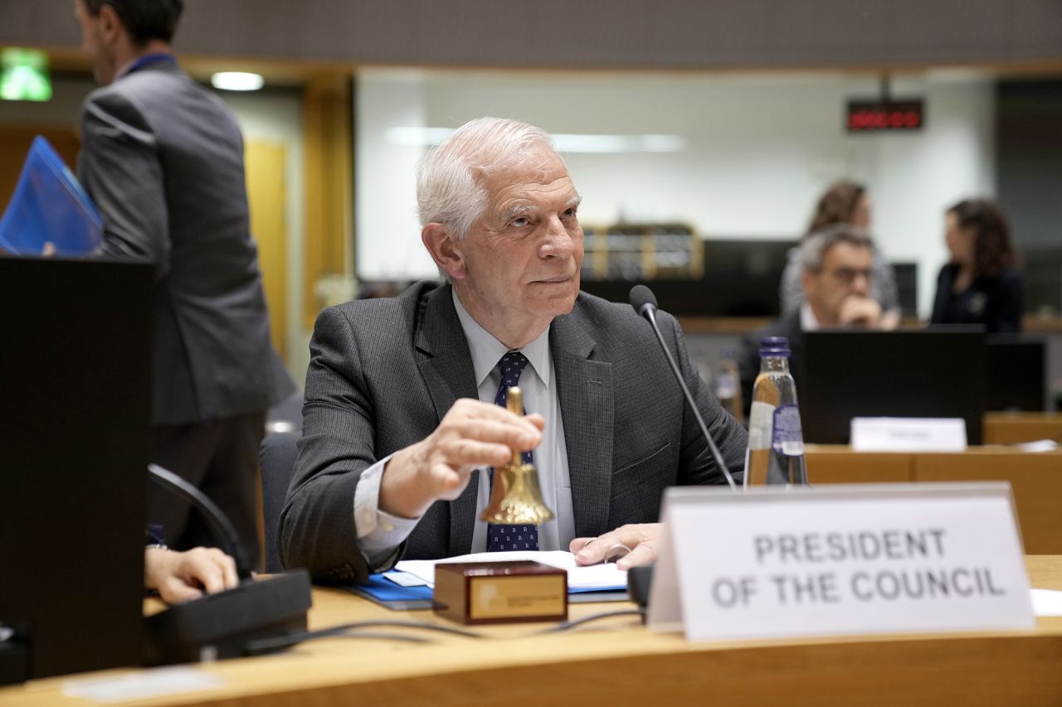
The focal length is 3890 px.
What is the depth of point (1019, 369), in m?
7.92
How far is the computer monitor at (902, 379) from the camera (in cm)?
629.9
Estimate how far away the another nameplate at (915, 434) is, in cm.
624.5
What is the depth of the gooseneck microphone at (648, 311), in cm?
455.7
